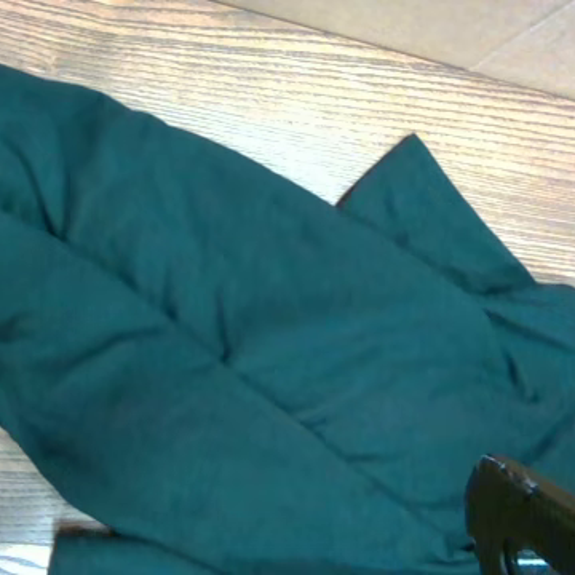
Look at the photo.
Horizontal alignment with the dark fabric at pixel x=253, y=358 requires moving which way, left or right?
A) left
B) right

B)

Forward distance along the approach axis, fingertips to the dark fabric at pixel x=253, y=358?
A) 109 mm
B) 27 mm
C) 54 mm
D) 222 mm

D)

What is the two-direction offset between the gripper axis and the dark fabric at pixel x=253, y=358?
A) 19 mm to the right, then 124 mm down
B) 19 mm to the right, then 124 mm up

A)

